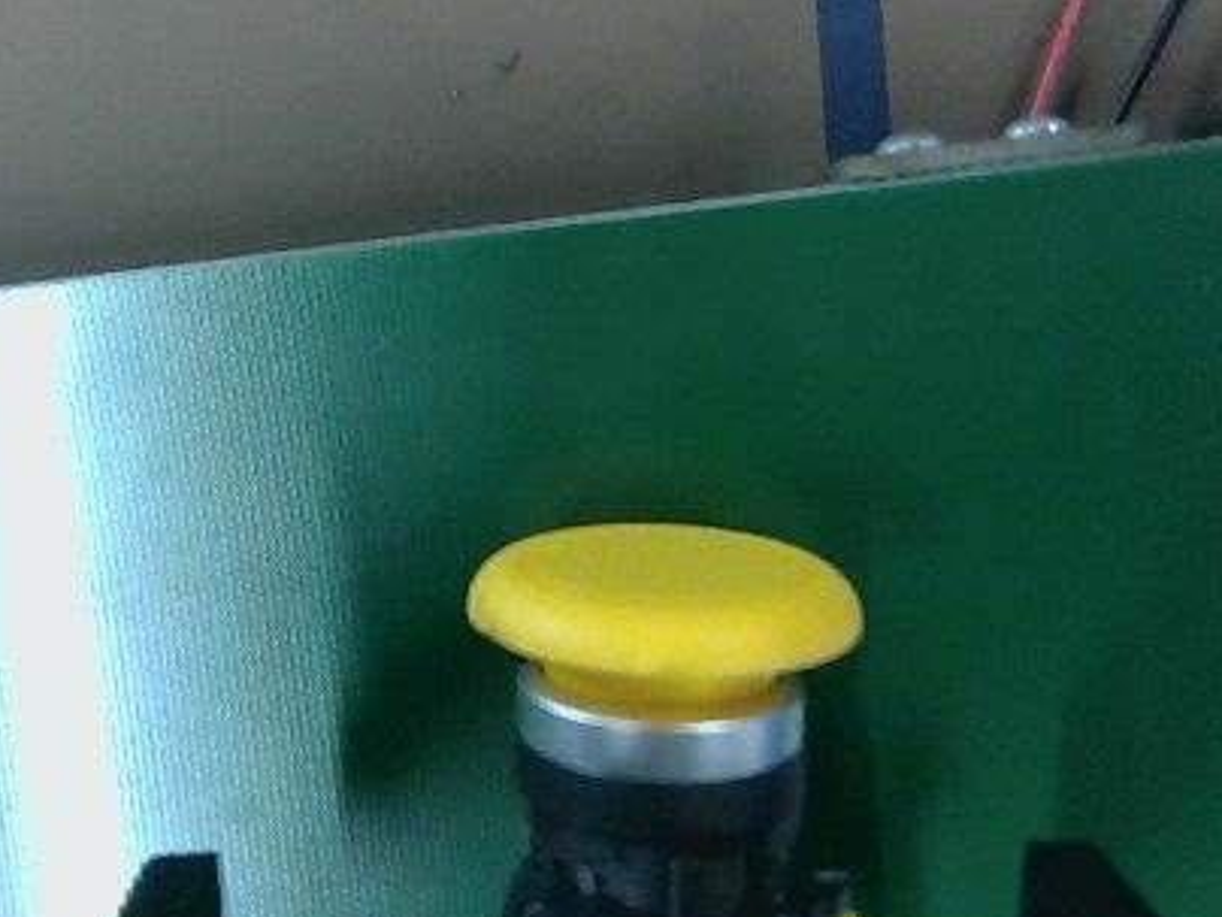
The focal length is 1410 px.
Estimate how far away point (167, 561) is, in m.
0.170
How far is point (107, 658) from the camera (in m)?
0.171
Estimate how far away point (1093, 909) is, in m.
0.130
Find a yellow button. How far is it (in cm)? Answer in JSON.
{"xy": [648, 621], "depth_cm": 14.3}
